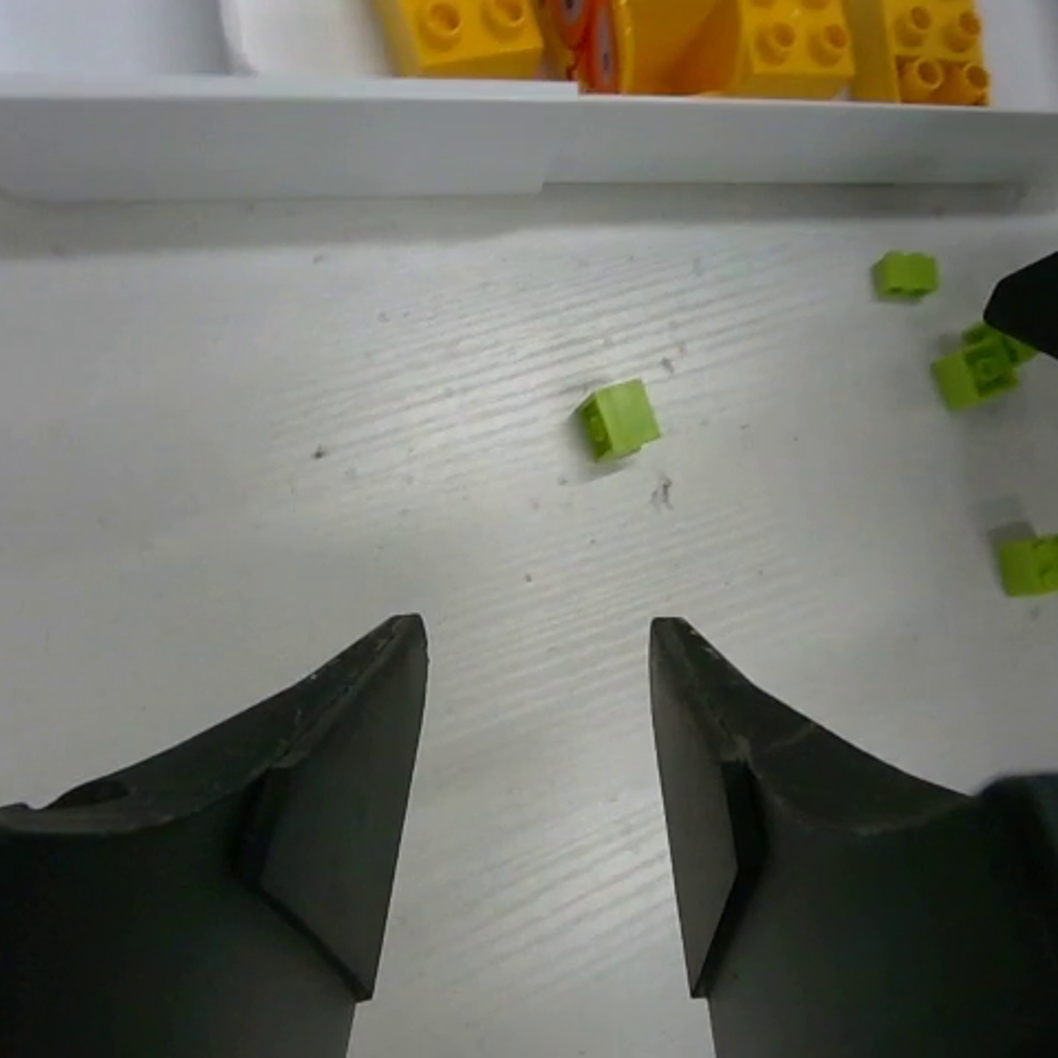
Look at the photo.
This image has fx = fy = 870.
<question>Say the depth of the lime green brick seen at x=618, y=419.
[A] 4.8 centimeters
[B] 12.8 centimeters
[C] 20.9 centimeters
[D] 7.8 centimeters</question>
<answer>C</answer>
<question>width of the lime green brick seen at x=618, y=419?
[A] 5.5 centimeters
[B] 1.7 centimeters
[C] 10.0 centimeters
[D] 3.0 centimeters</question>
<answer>B</answer>
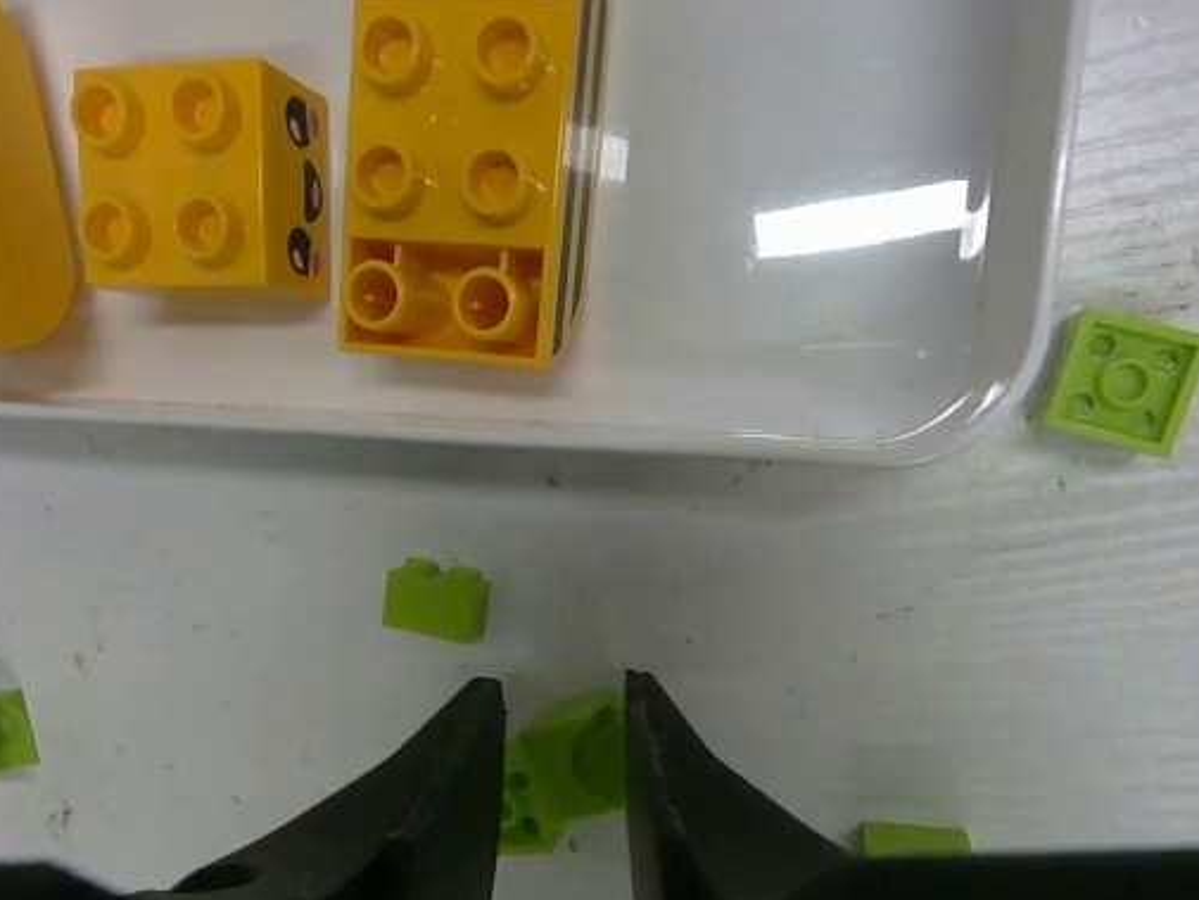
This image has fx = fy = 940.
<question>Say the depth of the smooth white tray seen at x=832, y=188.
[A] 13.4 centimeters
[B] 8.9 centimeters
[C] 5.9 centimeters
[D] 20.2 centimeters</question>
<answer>A</answer>
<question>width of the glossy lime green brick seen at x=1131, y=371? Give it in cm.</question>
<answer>1.6 centimeters</answer>
